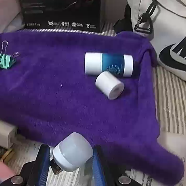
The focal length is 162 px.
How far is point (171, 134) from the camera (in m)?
0.188
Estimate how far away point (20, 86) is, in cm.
26.1
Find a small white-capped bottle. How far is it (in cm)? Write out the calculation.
Location: (73, 153)
Edge pixels: (59, 142), (78, 167)
Span in the image = sqrt((78 - 59)^2 + (167 - 142)^2) = 31 px
Physical span: about 2.2 cm
Depth = focal length * physical span / span in the image = 162 * 2.2 / 31 = 11.5 cm
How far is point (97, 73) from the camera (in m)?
0.246
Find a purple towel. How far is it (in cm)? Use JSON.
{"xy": [57, 98], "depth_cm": 23.8}
